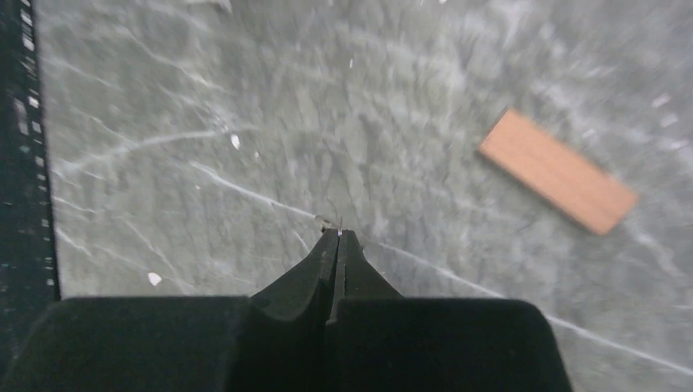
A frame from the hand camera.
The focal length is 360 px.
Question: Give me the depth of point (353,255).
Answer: approx. 11.2 centimeters

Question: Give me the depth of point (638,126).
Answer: approx. 17.8 centimeters

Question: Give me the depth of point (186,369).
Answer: approx. 2.9 centimeters

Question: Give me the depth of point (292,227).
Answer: approx. 21.2 centimeters

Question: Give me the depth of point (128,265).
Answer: approx. 23.2 centimeters

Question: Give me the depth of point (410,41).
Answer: approx. 19.2 centimeters

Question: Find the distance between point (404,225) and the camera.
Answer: approx. 20.2 centimeters

